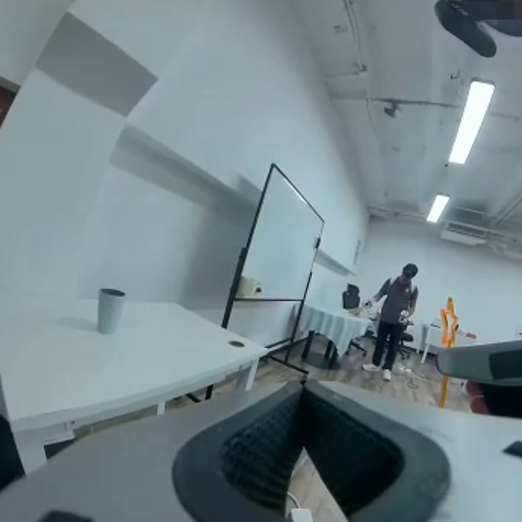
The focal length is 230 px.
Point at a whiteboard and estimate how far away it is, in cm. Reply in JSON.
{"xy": [282, 250], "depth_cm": 171.2}
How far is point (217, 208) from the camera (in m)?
1.419
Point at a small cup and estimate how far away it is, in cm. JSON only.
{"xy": [109, 298], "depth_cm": 52.4}
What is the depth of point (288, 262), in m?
1.844
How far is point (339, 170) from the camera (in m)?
2.826
